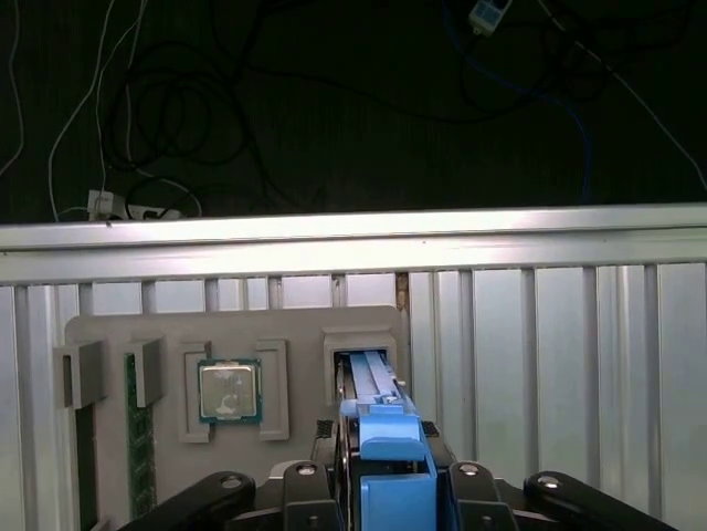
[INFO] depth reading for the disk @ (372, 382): 18 centimetres
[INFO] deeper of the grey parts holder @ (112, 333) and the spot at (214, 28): the spot at (214, 28)
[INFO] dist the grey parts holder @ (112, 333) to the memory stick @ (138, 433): 6 centimetres
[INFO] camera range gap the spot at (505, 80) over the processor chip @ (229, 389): 86 centimetres
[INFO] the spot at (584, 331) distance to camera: 28 centimetres
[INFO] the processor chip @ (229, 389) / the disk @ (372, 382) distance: 11 centimetres
